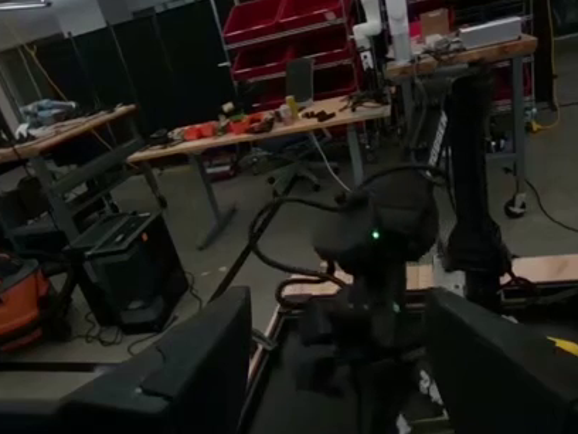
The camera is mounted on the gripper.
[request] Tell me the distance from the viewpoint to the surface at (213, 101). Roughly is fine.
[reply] I'd say 15 feet.
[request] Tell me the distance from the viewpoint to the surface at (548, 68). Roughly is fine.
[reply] I'd say 14 feet.
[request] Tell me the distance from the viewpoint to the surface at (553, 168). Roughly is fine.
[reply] I'd say 11 feet.
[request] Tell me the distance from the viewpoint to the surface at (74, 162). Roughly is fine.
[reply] I'd say 12 feet.
